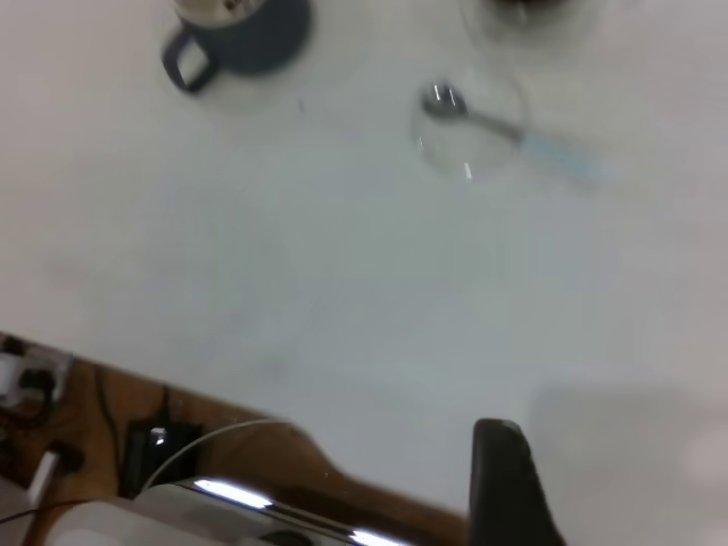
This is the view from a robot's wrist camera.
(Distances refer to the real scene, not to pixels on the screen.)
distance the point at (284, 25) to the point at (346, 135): 3.5 inches
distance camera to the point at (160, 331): 21.1 inches
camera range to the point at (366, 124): 20.8 inches
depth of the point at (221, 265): 21.1 inches
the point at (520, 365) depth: 18.9 inches
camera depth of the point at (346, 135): 20.9 inches
